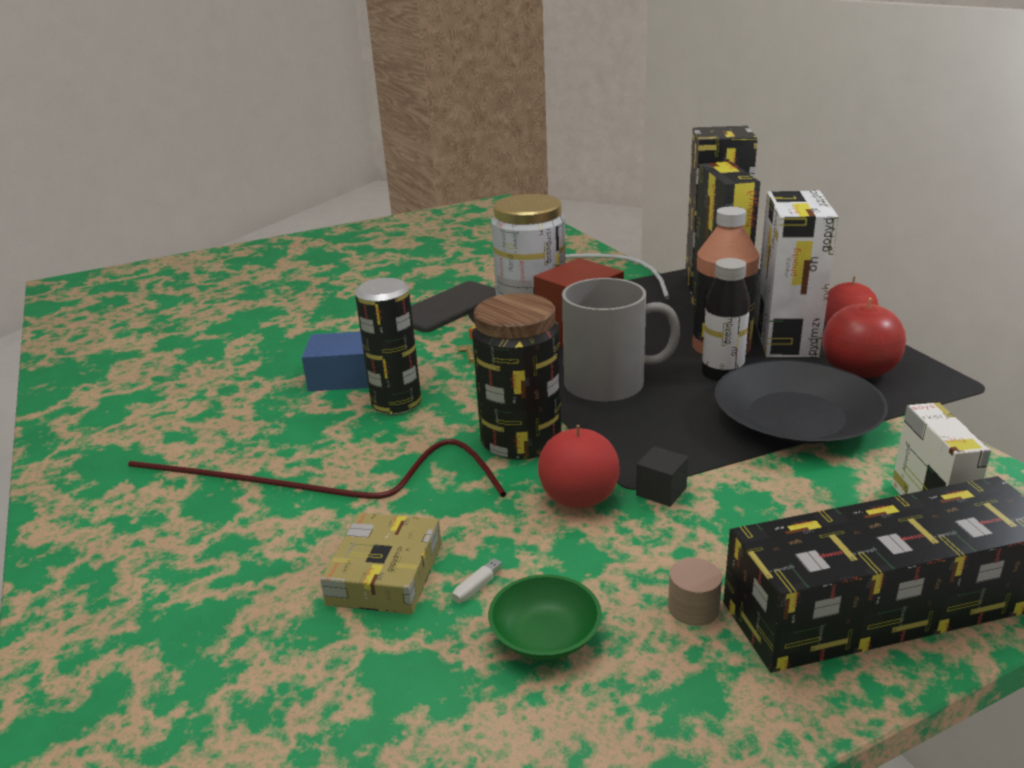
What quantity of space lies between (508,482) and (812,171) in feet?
2.701

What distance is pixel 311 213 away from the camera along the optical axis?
4.477 metres

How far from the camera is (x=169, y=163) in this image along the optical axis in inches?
146.90

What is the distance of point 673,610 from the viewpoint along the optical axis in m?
0.601

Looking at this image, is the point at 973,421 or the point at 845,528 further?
the point at 973,421

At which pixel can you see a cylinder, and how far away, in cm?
[694, 591], 58.1 cm

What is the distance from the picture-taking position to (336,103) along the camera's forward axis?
459.2cm

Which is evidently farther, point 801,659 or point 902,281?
point 902,281

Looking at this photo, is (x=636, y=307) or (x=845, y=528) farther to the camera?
(x=636, y=307)

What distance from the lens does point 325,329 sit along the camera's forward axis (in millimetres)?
1079

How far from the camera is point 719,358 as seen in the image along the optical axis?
2.923 feet

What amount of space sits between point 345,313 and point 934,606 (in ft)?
2.583

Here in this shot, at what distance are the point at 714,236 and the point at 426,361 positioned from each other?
35.0 cm

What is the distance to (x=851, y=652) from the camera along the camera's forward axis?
564 millimetres

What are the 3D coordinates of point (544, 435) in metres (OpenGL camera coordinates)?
(0.030, -0.047, -0.781)

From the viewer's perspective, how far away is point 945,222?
111.2 centimetres

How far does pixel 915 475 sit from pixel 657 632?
26.5 cm

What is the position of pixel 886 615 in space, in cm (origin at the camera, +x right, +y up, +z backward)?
(24.5, -15.1, -55.5)
